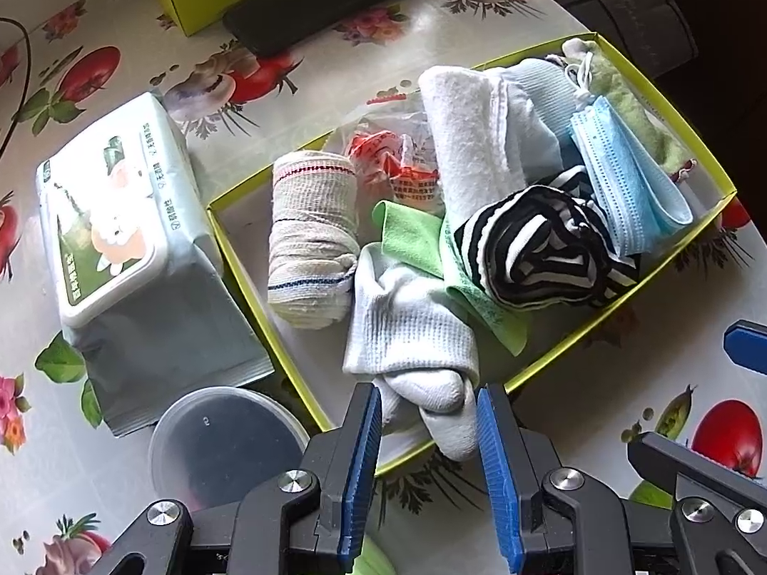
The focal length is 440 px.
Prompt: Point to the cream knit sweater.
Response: not in view

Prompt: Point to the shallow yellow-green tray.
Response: <725, 181>

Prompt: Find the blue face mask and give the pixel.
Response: <624, 175>

